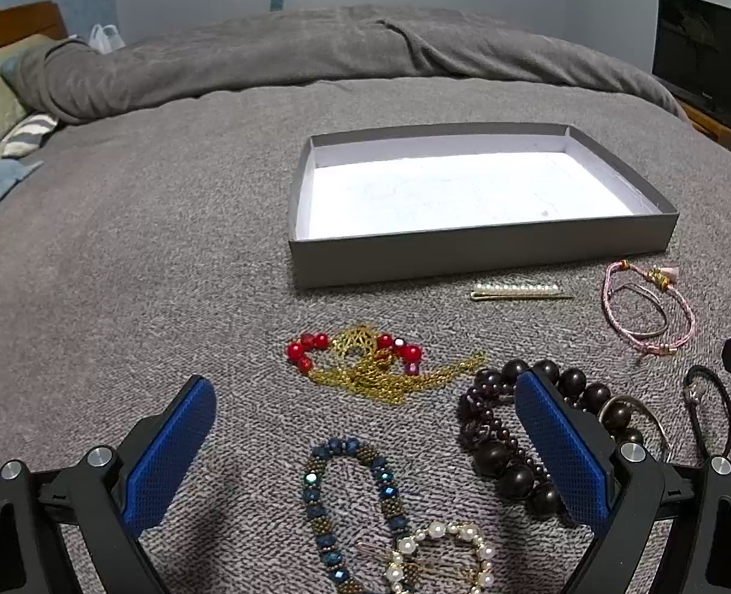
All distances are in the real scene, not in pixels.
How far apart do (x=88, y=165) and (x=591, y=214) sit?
2.234 ft

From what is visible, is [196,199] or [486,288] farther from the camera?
[196,199]

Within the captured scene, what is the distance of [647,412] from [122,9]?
270.2 centimetres

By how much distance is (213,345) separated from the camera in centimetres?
19.6

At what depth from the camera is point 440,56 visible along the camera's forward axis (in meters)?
0.627

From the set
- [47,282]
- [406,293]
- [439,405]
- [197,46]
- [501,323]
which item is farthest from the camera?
[197,46]

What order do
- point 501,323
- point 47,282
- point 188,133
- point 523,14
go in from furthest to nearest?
point 523,14, point 188,133, point 47,282, point 501,323

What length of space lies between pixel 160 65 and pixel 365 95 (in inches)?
20.94

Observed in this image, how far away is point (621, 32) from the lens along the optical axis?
4.124 ft

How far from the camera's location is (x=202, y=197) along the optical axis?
32.8cm

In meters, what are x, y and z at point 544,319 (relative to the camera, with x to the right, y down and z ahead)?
(0.101, 0.014, 0.193)

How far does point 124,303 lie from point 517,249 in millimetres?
268

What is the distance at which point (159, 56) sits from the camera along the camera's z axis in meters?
0.694

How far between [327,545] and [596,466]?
9.8 centimetres

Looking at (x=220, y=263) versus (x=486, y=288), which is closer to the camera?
(x=486, y=288)

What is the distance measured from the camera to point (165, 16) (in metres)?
1.496

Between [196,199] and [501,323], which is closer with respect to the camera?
[501,323]

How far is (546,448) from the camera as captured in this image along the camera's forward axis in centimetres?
8.8

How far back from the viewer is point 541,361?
165 mm

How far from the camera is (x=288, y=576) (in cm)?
10.6

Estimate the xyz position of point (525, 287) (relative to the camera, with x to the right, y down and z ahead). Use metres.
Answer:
(0.096, -0.005, 0.209)

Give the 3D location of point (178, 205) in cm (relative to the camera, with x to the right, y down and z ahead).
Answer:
(-18.2, -8.7, 31.9)

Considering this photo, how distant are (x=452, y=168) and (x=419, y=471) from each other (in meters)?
0.285
